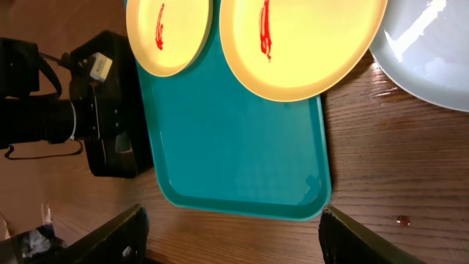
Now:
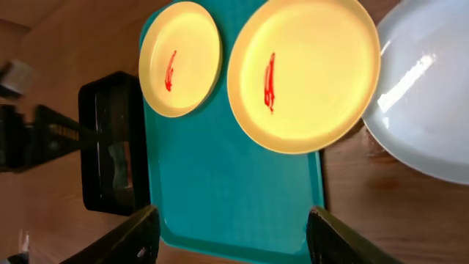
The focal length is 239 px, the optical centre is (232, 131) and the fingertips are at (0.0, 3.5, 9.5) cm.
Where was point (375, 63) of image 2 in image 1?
out of view
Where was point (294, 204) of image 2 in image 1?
[296, 156]
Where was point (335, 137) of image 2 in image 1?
[337, 79]
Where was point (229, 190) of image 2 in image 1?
[229, 146]
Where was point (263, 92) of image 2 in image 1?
[259, 38]
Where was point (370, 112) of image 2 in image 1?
[379, 45]
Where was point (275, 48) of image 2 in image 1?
out of view
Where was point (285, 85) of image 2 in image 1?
[282, 27]
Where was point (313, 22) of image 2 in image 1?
out of view
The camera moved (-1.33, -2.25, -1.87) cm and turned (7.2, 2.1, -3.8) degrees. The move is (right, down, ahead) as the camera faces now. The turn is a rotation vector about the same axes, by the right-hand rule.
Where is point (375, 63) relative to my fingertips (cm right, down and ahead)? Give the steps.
Match in image 1: out of view, so can't triangulate
Depth by eye ~ 23.0 cm
Right of the camera ~ 14.0 cm
Down from the camera ~ -6.6 cm
Offset = (right, down, depth) - fingertips = (14.0, -6.6, 23.0) - (0.0, 3.5, 9.5) = (14.0, -10.1, 13.5) cm
Between the fingers? no
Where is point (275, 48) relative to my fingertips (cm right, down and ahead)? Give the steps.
Match in image 1: out of view, so can't triangulate
Depth by eye ~ 30.4 cm
Right of the camera = (x - centre x) * depth / focal length = (275 - 232) * 30.4 / 239 = 5.5 cm
Down from the camera = (y - centre y) * depth / focal length = (48 - 131) * 30.4 / 239 = -10.6 cm
Offset = (right, down, depth) - fingertips = (5.5, -10.6, 30.4) - (0.0, 3.5, 9.5) = (5.5, -14.1, 20.9) cm
Between the fingers? no
